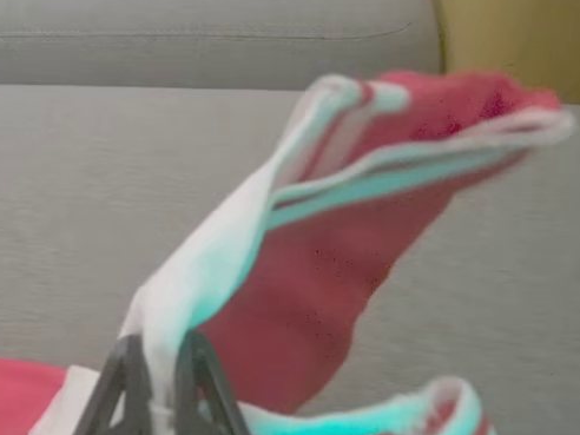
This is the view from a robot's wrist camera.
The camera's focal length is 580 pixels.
Give the depth of the spot at (x=388, y=26) relative to the camera. (Unit: mm) Return JSON.
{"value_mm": 597}

Give the depth of the spot at (x=524, y=275) relative to the camera. (Unit: mm) Return JSON.
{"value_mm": 304}

Give the depth of the spot at (x=196, y=38) relative to the camera. (Unit: mm) Return JSON.
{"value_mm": 562}

Give the depth of the spot at (x=66, y=43) relative to the camera. (Unit: mm) Return JSON.
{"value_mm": 556}

Give the depth of the spot at (x=495, y=216) relative to the camera. (Unit: mm) Return JSON.
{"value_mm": 334}

Give the depth of the spot at (x=172, y=163) relative to the camera. (Unit: mm) Return JSON.
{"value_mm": 346}

Quick one: depth of the spot at (x=114, y=64)? (Unit: mm) Return JSON.
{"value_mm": 561}

Can you estimate how far the spot at (x=172, y=163) is from the spot at (x=524, y=275)? (Unit: mm) Return JSON.
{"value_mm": 193}

